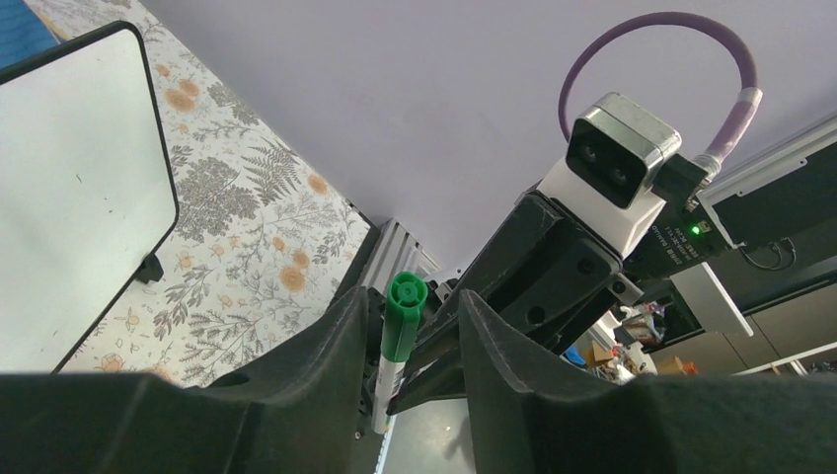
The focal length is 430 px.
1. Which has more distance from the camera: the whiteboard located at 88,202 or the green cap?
the whiteboard
